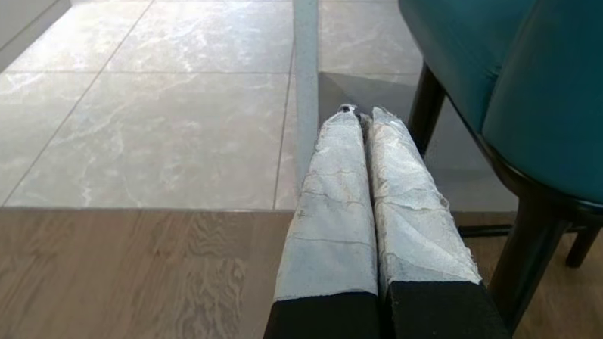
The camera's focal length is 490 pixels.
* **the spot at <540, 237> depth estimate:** 0.402 m
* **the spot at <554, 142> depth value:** 0.315 m
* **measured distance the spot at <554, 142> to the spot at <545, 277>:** 0.778 m
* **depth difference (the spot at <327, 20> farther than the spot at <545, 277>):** 0.924 m
